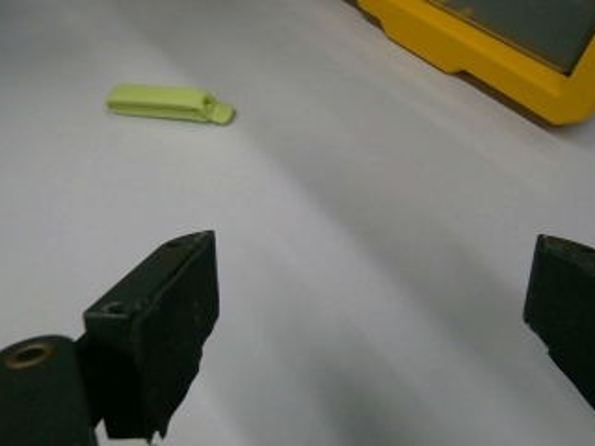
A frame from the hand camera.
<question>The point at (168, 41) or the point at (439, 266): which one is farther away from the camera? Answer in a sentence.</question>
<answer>That's the point at (168, 41).</answer>
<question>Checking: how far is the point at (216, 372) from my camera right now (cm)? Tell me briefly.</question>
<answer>Maybe 14.6 cm.</answer>
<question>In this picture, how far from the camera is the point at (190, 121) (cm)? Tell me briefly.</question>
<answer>21.9 cm, roughly.</answer>
